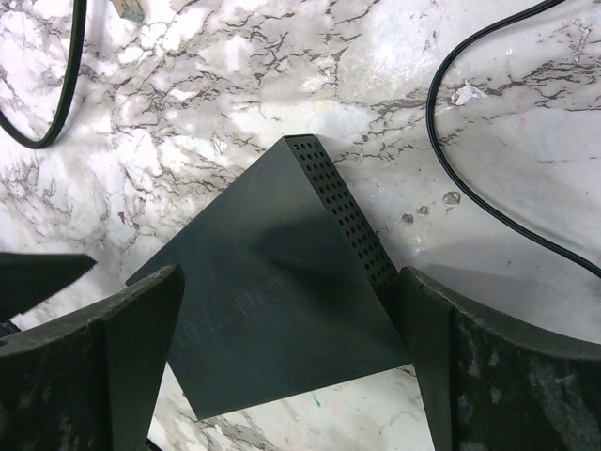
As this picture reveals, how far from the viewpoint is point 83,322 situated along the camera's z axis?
8.9 cm

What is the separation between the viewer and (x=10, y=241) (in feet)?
1.302

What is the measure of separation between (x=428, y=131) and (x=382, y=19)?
0.149 ft

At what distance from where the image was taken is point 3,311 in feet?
0.814

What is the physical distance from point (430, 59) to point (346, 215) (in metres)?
0.065

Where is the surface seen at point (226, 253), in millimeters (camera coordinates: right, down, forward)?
(-37, 12, 176)

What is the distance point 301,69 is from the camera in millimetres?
160

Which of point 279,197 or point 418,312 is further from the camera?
point 279,197

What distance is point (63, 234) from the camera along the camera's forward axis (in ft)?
1.061

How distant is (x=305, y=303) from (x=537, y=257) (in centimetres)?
8.9

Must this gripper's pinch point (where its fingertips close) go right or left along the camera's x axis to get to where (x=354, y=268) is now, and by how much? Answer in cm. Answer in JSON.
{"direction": "right", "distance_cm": 2.5}

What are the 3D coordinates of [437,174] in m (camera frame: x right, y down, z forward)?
(0.051, -0.021, 0.140)

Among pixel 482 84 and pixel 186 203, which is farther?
pixel 186 203

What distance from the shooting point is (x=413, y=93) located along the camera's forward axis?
138mm

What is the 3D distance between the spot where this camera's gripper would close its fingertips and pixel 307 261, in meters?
0.010

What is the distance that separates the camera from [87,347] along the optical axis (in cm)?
8.5

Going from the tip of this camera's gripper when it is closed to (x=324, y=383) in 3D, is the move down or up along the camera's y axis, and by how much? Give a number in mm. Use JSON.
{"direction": "down", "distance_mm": 50}

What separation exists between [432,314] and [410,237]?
48 millimetres

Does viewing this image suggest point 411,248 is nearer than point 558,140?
No

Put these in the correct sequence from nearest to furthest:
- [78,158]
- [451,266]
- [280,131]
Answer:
1. [451,266]
2. [280,131]
3. [78,158]

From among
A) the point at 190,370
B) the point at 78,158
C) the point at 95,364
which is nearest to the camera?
the point at 95,364

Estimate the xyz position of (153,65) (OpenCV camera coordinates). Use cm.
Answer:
(-8.6, -9.3, 20.9)

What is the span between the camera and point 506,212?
0.131m

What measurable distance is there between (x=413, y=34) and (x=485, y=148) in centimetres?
4.9

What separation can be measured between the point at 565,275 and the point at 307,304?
95 millimetres

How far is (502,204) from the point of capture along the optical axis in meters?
0.131

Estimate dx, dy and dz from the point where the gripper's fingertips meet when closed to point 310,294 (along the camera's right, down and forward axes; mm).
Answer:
(9, 8, 5)
